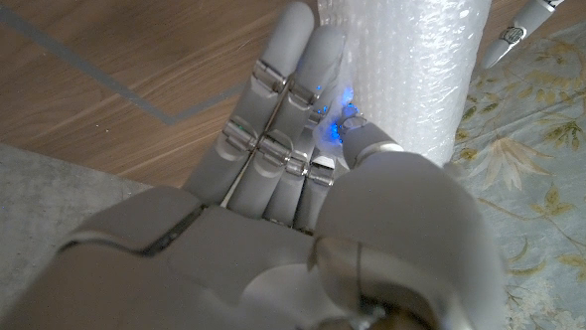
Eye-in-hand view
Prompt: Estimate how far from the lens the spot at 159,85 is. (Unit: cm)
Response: I'd estimate 34.2 cm.

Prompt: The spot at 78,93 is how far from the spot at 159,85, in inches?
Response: ~4.2 in

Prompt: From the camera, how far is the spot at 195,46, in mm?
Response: That's 305 mm.

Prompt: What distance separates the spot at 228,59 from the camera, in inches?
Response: Close to 13.3 in.

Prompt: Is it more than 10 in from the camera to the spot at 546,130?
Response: yes

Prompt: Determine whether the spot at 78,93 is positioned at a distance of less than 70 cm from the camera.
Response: yes

